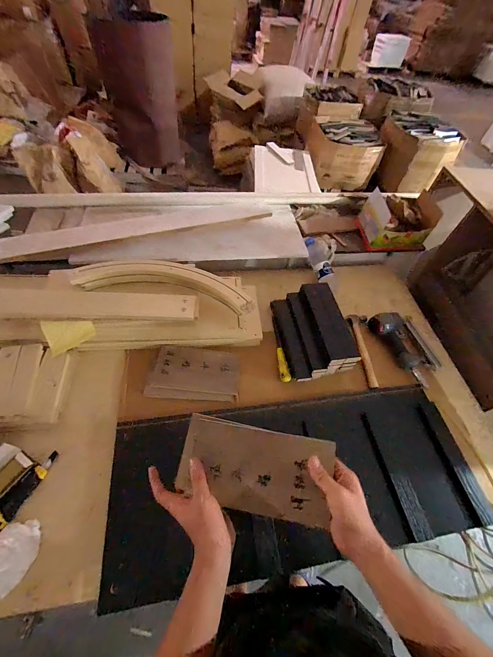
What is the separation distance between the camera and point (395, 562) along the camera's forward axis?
0.37 m

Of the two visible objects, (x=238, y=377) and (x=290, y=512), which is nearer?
(x=290, y=512)

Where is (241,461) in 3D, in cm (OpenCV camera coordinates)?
(-0.8, 23.7, 48.6)

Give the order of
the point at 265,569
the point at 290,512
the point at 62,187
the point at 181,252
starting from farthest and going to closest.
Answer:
the point at 62,187
the point at 181,252
the point at 265,569
the point at 290,512

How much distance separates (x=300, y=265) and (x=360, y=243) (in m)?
0.34

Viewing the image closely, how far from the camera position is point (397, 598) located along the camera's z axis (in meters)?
0.36

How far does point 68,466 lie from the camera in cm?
66.5

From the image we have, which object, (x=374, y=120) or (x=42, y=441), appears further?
(x=374, y=120)

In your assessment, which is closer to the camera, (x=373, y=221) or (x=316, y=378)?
(x=316, y=378)

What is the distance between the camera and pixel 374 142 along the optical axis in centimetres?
184.9

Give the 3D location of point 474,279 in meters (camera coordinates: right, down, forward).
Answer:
(1.016, -0.219, 1.214)

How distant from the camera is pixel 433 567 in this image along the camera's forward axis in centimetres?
125.8

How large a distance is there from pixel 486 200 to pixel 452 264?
0.40 metres

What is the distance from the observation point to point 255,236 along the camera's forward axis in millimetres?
1064

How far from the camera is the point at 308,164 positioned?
5.937 ft

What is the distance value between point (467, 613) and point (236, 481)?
60.46 inches

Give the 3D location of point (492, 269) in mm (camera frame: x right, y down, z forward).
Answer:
(1055, -253, 1168)

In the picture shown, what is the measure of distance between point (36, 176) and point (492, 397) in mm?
2951

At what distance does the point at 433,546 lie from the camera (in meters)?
1.30

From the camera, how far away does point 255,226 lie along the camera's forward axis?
42.33 inches

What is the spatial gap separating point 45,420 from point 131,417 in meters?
0.21

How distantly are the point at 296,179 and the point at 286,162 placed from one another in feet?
0.66

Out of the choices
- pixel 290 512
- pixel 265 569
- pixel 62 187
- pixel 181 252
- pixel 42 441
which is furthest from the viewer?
pixel 62 187
